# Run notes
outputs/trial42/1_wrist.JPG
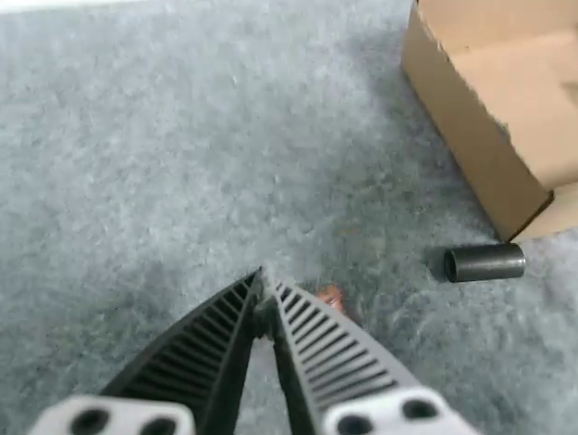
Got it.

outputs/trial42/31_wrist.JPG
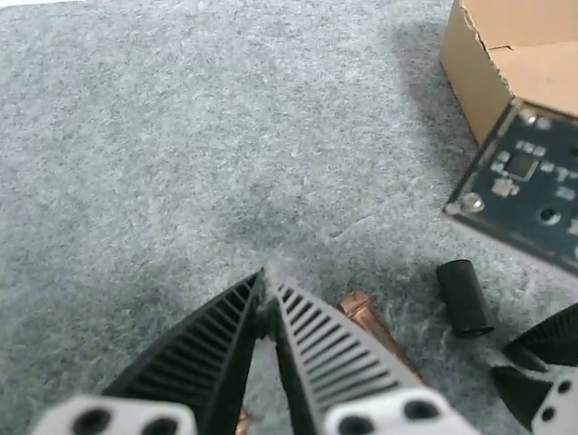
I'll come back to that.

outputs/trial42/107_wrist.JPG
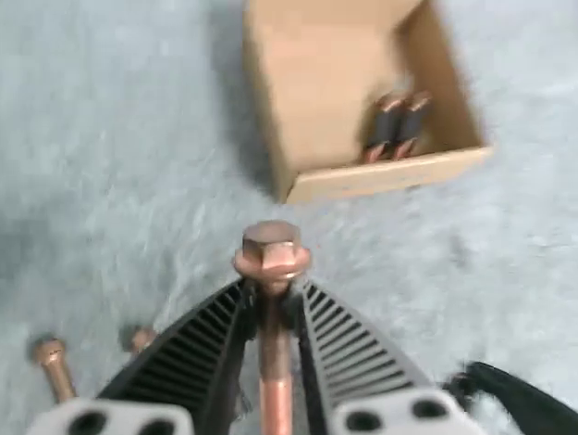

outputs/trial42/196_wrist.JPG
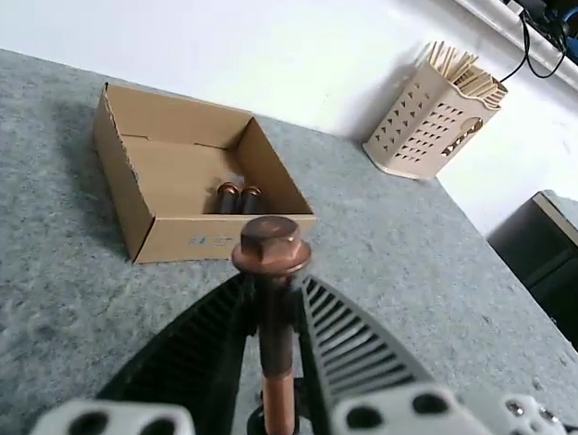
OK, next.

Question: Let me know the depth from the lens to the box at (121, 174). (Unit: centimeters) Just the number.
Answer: 30.5

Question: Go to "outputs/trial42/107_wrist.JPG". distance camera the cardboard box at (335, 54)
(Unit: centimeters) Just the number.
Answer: 34.3

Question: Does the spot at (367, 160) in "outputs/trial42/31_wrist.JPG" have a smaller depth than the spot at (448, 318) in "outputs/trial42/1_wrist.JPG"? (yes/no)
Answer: no

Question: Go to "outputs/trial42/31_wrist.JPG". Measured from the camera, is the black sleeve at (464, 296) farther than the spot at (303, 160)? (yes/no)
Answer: no

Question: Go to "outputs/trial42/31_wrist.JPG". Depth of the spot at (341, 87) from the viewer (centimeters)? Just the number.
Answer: 28.8

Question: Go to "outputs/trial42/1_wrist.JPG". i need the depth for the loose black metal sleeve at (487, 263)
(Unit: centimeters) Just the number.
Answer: 20.6

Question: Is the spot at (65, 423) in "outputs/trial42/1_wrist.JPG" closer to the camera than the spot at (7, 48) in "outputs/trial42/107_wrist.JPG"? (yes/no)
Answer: yes

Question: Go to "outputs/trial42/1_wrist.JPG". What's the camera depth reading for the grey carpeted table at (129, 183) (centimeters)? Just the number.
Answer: 25.4

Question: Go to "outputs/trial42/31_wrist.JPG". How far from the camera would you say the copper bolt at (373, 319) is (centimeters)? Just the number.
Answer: 19.7

